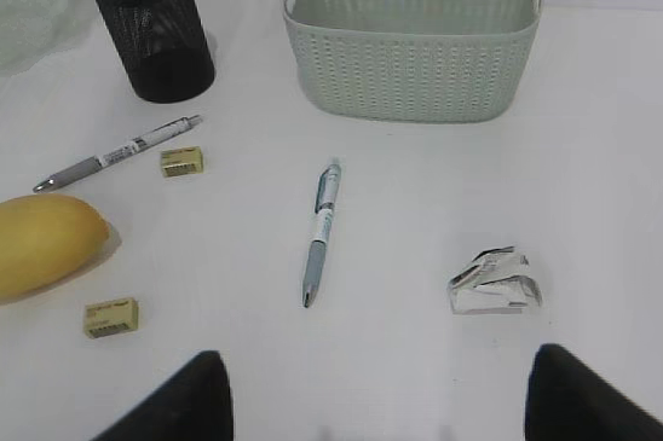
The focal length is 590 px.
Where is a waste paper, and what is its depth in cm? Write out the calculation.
Pixel: (496, 284)
Edges: (447, 290), (531, 277)
Apparent size = sqrt((531 - 447)**2 + (290 - 277)**2) = 85 px
Real size ~ 5.6 cm
Depth = focal length * real size / apparent size = 590 * 5.6 / 85 = 38.9 cm
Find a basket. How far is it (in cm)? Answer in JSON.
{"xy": [410, 67], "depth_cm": 46.9}
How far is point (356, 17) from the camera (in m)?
0.59
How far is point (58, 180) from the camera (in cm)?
47.3
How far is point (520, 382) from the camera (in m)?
0.36
